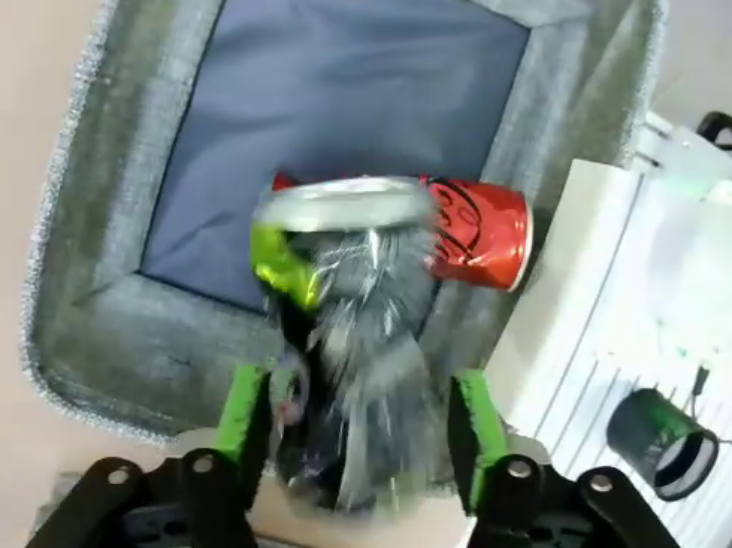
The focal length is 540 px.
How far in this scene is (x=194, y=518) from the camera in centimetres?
8.7

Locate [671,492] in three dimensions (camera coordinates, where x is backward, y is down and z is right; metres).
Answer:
(-0.450, 0.215, 0.307)

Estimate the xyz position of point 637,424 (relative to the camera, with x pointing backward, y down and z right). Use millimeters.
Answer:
(-481, 149, 272)

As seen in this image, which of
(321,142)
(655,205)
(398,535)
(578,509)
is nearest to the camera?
(578,509)

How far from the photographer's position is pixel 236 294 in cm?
29.0

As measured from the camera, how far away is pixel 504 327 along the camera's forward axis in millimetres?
276

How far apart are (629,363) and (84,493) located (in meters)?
0.526

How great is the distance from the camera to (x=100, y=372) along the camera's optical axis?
22.3 cm

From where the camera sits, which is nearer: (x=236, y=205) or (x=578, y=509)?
(x=578, y=509)

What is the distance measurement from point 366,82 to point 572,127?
0.111 m

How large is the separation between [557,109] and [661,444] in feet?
1.153

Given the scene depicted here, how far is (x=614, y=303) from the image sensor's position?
19.12 inches

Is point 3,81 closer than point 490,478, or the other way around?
point 490,478

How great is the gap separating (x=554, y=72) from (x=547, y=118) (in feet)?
0.090

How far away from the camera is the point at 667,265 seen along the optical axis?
43.9cm

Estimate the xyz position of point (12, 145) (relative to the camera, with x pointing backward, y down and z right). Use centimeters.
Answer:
(-26.2, -7.5, -20.4)

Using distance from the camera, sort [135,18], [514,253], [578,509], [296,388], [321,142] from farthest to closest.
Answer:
[321,142]
[514,253]
[135,18]
[296,388]
[578,509]

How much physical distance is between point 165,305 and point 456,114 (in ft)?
0.621

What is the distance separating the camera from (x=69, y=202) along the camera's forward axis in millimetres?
194

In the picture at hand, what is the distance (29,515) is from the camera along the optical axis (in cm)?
31.2

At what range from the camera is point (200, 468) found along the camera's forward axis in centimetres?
9.9

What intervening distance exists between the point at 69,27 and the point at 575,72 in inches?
11.10

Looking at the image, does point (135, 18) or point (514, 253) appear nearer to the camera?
point (135, 18)
